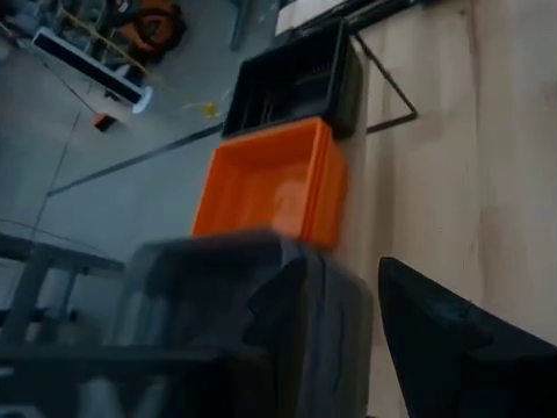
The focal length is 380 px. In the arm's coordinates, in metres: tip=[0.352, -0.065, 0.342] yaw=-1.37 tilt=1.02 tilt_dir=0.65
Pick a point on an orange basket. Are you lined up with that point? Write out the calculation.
Orange basket: at (277, 180)
Spot straight below the gripper: (536, 384)
Error right in the image ≈ -0.189 m
Error up in the image ≈ 0.213 m
Image right, in the arm's axes = (cos(yaw), sin(yaw)) = (cos(-1.37), sin(-1.37)) = (0.199, -0.980)
Image up, in the arm's axes = (-sin(yaw), cos(yaw)) = (0.980, 0.199)
Move = error right · image right + error up · image up = -0.189 · (0.199, -0.980) + 0.213 · (0.980, 0.199) = (0.171, 0.228) m
Target = tip + move = (0.352, -0.065) + (0.171, 0.228) = (0.523, 0.163) m
Length of the move = √(0.171² + 0.228²) = 0.285 m
Lined up (within 0.02 m)? 0.285 ≥ 0.02, so no
